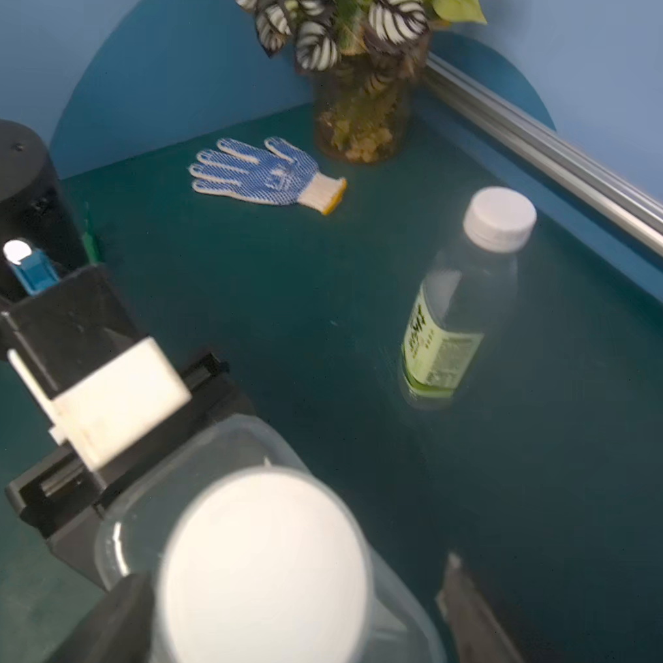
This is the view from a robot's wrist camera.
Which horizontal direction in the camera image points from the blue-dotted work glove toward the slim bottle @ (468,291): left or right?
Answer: right
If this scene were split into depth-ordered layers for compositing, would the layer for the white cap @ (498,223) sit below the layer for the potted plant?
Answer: no
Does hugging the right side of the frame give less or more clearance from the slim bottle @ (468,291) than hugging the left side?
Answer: less
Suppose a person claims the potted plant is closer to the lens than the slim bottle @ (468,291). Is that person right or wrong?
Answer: wrong
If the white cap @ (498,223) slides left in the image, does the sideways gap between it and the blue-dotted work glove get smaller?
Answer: yes
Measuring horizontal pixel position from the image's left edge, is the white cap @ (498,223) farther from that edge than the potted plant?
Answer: yes
